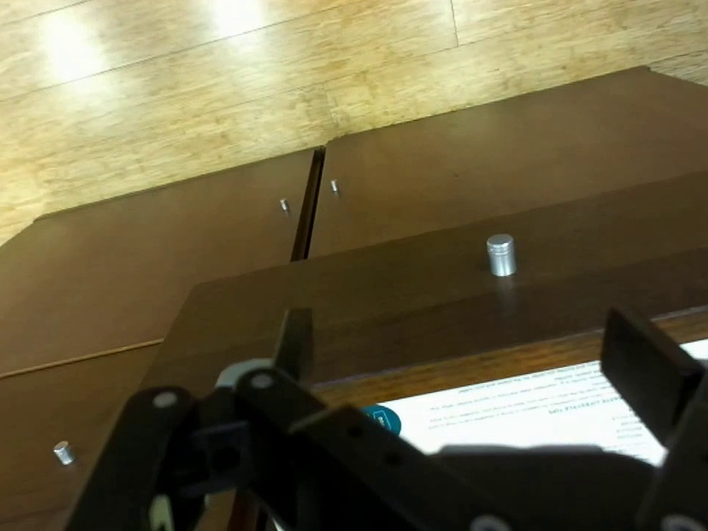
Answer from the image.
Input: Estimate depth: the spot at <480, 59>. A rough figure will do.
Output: 1.20 m
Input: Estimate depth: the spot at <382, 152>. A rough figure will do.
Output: 1.08 m
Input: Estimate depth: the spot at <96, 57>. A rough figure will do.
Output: 1.19 m
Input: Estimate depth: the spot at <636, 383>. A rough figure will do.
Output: 0.14 m
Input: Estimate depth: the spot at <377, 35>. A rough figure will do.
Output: 1.18 m
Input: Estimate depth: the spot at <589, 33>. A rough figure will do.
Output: 1.18 m
